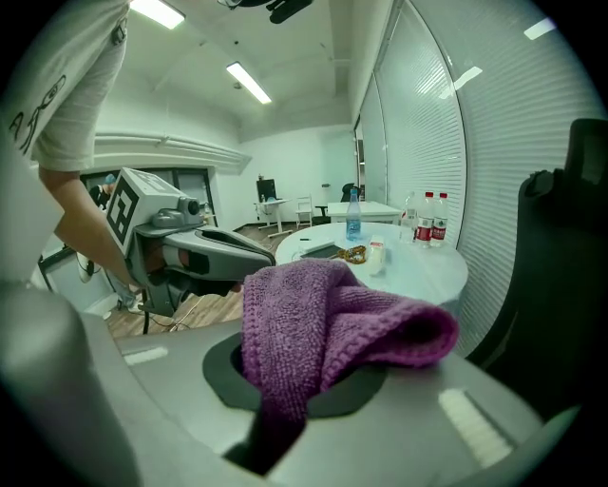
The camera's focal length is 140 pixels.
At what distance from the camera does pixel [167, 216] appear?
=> about 122mm
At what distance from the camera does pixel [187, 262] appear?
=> about 113mm
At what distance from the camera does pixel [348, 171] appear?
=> about 3349mm
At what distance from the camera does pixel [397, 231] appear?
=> about 720mm
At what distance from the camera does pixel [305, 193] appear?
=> about 3809mm
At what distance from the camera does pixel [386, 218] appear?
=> about 1034mm
